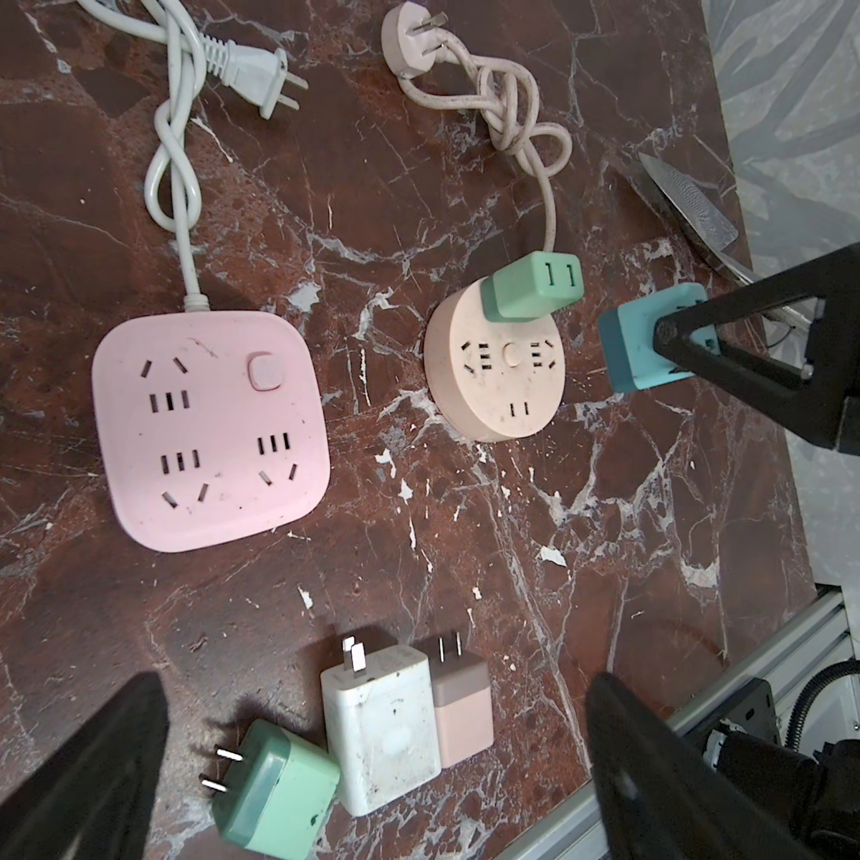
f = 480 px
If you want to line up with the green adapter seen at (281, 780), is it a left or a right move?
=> left
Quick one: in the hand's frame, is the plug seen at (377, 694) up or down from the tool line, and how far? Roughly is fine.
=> down: 5 in
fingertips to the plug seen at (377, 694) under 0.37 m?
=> yes
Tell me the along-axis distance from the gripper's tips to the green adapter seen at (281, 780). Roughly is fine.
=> about 3 in
